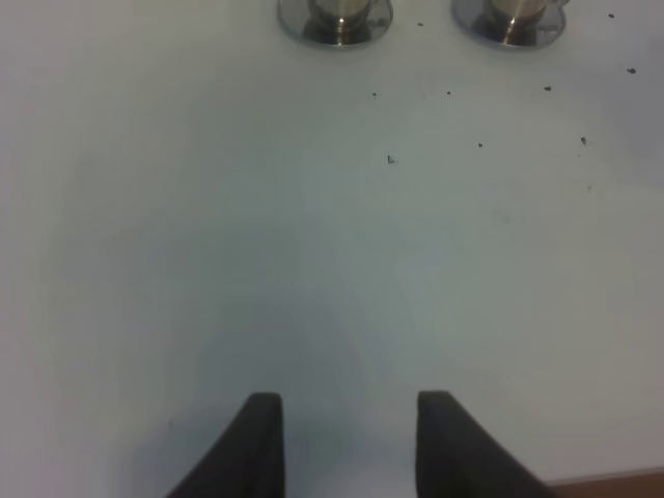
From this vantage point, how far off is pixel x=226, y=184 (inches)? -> Approximately 17.3in.
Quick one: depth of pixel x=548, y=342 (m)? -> Roughly 0.385m from the viewpoint.
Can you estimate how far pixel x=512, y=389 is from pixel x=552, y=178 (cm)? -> About 16.5cm apart.
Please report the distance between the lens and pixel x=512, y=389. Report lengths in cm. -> Roughly 36.8cm.
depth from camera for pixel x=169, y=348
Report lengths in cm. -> Close to 37.3cm.
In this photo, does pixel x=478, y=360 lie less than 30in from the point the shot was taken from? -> yes
